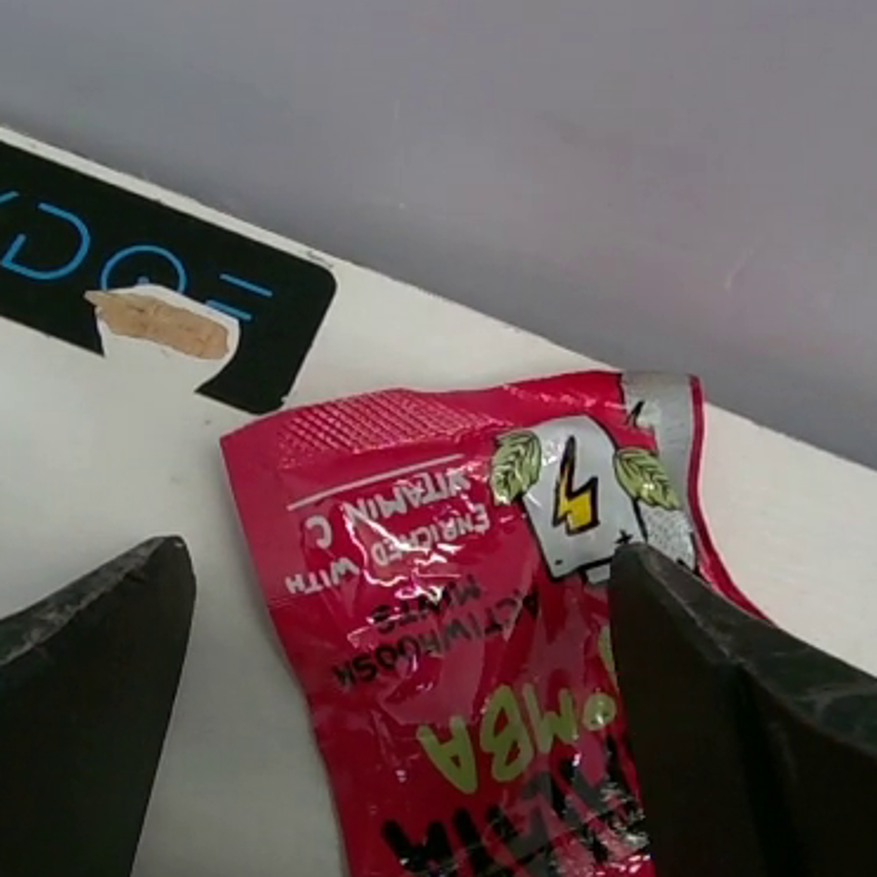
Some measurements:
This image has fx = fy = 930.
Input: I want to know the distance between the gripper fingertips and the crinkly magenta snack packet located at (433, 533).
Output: 0.9 centimetres
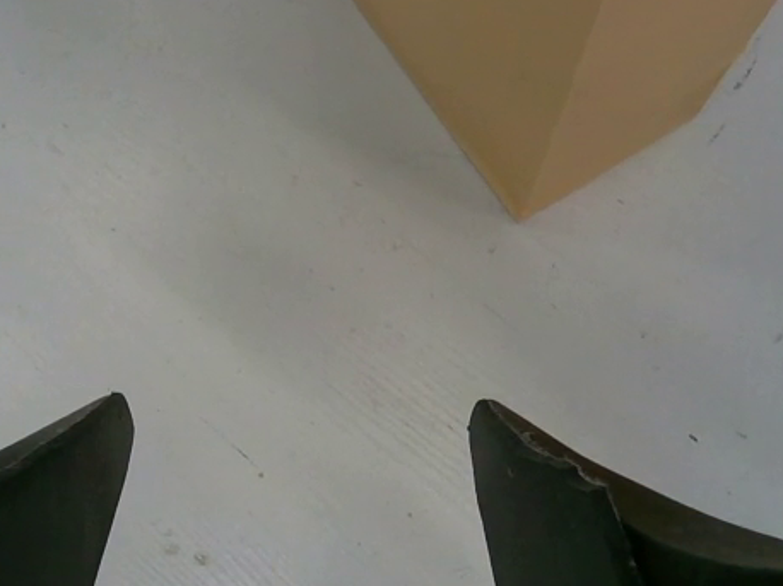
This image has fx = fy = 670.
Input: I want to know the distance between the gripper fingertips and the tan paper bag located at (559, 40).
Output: 15.2 centimetres
